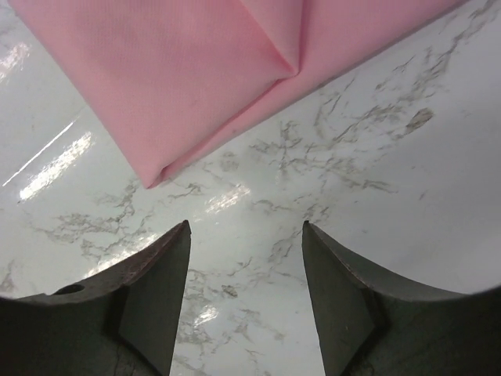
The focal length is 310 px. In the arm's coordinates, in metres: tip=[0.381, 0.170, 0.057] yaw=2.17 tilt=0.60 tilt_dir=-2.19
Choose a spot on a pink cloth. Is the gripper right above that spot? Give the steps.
Pink cloth: at (178, 76)
Where the gripper would land: (262, 200)
Offset right in the picture ~ -0.042 m
Offset up in the picture ~ 0.073 m
Picture right, in the arm's axes = (cos(yaw), sin(yaw)) = (cos(2.17), sin(2.17)) = (-0.564, 0.826)
Picture up, in the arm's axes = (-sin(yaw), cos(yaw)) = (-0.826, -0.564)
Move = offset right * picture right + offset up * picture up = -0.042 * (-0.564, 0.826) + 0.073 * (-0.826, -0.564) = (-0.037, -0.076) m
New position = tip + move = (0.381, 0.170) + (-0.037, -0.076) = (0.344, 0.094) m
Length of the move = sqrt((-0.037)**2 + (-0.076)**2) = 0.085 m
Lined up (within 0.02 m)? 0.085 >= 0.02, so no
